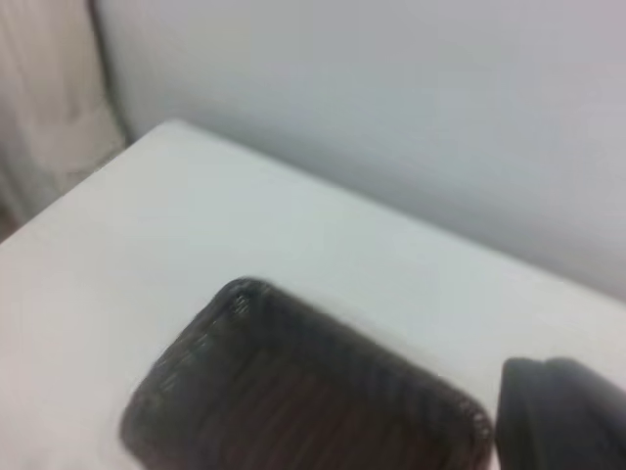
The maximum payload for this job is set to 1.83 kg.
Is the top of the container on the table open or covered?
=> The top of the container is open.
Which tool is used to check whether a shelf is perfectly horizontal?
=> A spirit level
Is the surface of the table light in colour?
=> Yes, the surface of the table is white.
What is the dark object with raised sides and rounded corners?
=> It appears to be a basket or tray-like container.
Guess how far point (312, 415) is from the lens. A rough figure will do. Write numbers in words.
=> fifty-nine centimetres
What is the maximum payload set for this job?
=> The maximum payload is set to 1.83 kg.
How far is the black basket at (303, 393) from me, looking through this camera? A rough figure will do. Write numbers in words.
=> sixty-one centimetres
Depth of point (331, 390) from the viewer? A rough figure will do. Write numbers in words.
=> sixty-one centimetres
